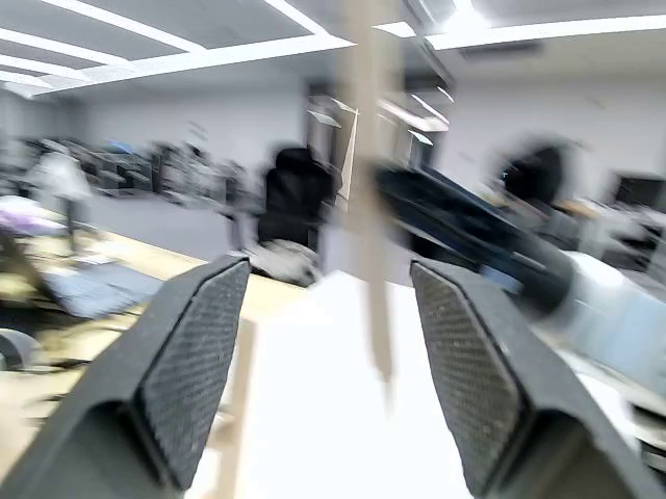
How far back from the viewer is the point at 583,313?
183 mm

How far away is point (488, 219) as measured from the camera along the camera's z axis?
0.165 metres

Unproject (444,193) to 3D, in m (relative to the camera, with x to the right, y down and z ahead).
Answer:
(0.057, -0.034, 0.160)

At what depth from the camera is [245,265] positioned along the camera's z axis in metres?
0.096

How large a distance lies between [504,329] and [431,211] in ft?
0.360

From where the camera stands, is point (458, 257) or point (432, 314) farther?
point (458, 257)

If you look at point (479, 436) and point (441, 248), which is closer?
point (479, 436)

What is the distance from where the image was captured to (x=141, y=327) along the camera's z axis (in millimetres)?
60

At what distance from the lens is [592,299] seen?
18.3cm

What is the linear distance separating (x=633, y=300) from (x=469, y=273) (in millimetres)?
183

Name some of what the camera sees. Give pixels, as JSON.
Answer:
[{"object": "blurred wooden leg", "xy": [368, 209]}]

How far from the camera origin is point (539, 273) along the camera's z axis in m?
0.175

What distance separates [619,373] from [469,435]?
189mm

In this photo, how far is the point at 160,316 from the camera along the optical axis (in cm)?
6.2

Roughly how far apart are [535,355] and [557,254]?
0.161 metres

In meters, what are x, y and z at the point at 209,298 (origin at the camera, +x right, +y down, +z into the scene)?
(-0.028, 0.009, 0.072)

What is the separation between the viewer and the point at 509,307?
2.60 inches
